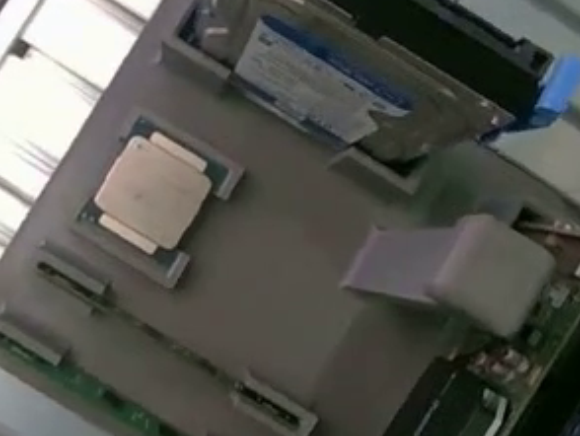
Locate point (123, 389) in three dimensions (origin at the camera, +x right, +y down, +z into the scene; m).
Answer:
(-0.077, 0.080, 0.353)

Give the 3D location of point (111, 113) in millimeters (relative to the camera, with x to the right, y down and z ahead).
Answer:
(-84, -49, 359)

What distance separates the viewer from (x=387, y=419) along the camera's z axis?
372mm

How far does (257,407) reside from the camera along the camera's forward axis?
340 millimetres

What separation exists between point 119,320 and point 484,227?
0.18 metres

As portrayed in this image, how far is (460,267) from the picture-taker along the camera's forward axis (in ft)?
0.79

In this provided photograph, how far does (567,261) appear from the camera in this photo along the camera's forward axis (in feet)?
1.04

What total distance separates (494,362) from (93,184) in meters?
0.19

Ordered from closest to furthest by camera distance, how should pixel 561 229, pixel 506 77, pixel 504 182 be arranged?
pixel 506 77 → pixel 561 229 → pixel 504 182

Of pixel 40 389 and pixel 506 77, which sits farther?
pixel 40 389

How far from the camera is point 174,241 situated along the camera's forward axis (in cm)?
34.7

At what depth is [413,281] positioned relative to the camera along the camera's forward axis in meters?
0.29

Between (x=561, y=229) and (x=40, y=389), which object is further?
(x=40, y=389)

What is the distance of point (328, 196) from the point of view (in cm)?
37.4

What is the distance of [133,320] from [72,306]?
0.097ft

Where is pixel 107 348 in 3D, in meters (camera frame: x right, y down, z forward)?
(-0.085, 0.061, 0.353)

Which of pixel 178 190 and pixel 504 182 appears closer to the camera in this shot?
pixel 178 190

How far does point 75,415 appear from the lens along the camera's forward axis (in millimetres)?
353

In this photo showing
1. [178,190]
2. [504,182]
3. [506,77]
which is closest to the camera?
[506,77]

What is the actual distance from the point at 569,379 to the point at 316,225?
14.2 centimetres

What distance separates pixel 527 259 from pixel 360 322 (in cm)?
14.1

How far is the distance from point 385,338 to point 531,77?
17.3 centimetres

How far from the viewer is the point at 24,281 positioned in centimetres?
34.9
